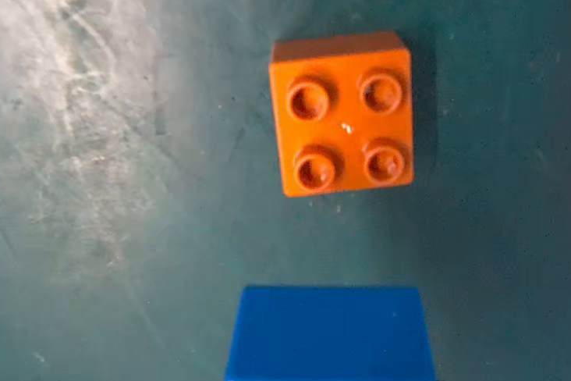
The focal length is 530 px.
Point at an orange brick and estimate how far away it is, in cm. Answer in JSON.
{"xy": [342, 82], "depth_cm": 12.1}
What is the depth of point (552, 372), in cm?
17.6
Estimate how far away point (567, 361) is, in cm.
17.5
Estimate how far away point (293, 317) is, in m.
0.091
